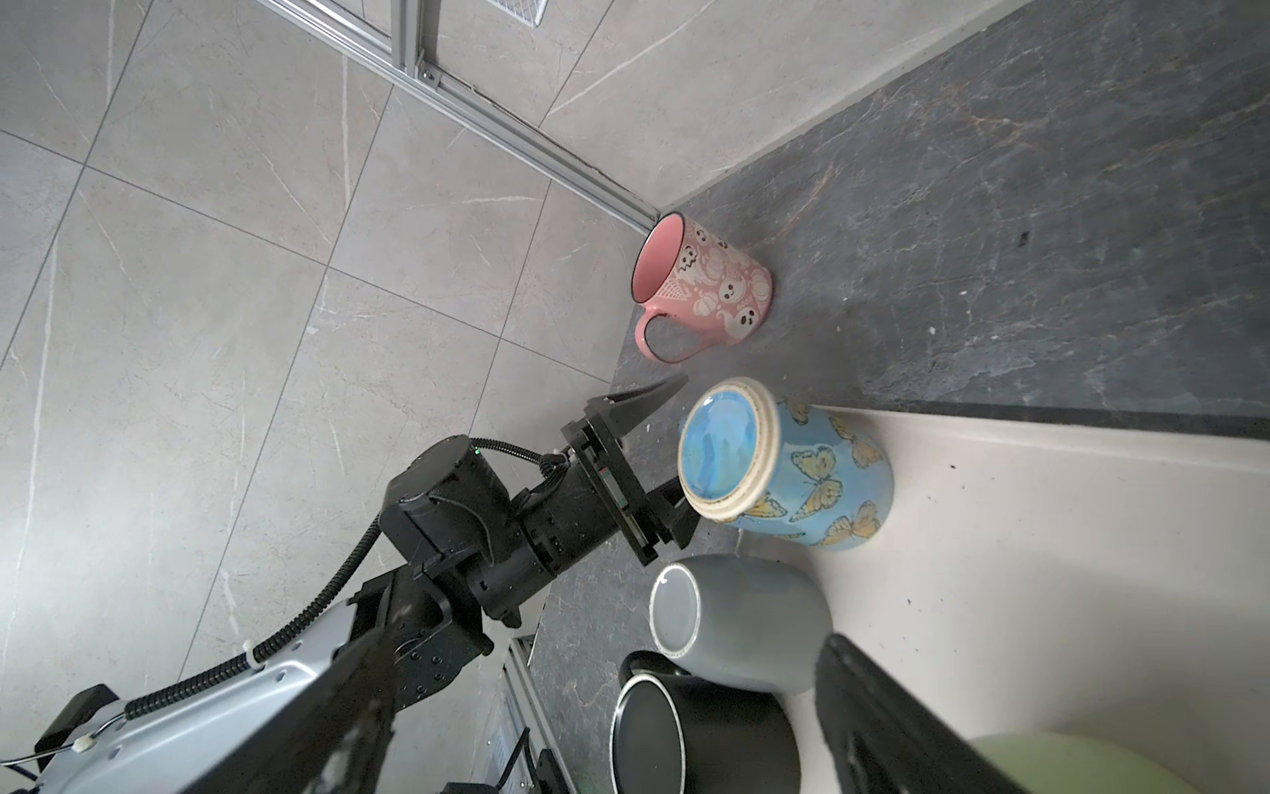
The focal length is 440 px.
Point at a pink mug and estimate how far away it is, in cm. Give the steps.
Position in the image: (698, 282)
Edge pixels: (635, 267), (746, 336)
Size in the image = sqrt((746 - 635)**2 + (336 - 267)**2) = 131 px
Physical size ~ 13.2 cm
Depth = focal length * physical size / size in the image = 440 * 13.2 / 131 = 44.3 cm
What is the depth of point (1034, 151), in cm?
27.7
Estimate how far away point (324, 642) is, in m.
0.284
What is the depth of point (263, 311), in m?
0.590
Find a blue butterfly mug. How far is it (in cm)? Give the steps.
Position in the image: (782, 472)
Edge pixels: (682, 431), (889, 506)
Size in the image = sqrt((889 - 682)**2 + (506 - 431)**2) = 220 px
Physical size ~ 13.7 cm
Depth = focal length * physical size / size in the image = 440 * 13.7 / 220 = 27.4 cm
